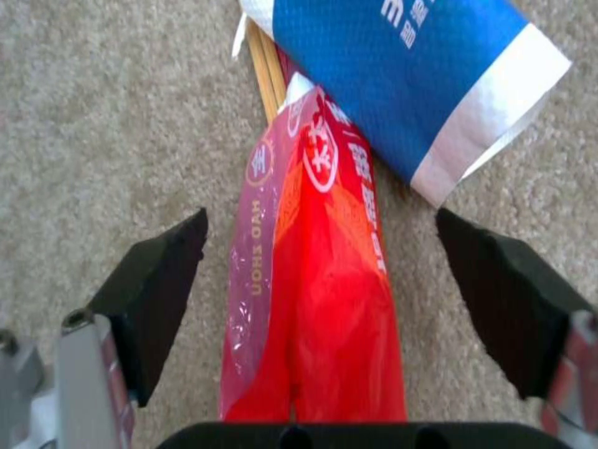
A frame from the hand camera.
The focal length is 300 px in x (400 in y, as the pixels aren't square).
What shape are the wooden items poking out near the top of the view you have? They are long, thin and straight, like sticks.
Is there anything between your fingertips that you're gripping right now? No, my fingers are open and aren't gripping anything.
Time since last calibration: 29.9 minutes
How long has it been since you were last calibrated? 29.9 minutes
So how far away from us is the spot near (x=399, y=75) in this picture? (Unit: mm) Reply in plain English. I'd say 111 mm.
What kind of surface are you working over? I'm working over a beige or greyish carpet.
